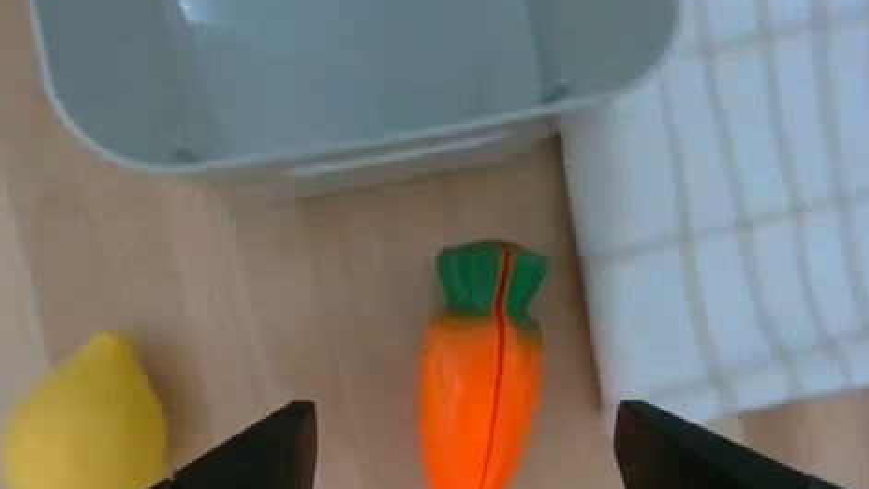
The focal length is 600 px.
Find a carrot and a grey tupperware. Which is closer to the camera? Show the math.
Carrot: pixel (480, 358), depth ≈ 17.2 cm
Grey tupperware: pixel (329, 89), depth ≈ 20.0 cm
Compare the depths: 17.2 < 20.0
Answer: carrot
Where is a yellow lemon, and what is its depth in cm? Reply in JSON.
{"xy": [83, 454], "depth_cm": 16.3}
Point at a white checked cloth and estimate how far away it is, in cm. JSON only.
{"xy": [788, 172], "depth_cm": 20.4}
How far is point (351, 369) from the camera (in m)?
0.205
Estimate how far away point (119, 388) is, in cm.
17.3
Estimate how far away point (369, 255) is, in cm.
20.5
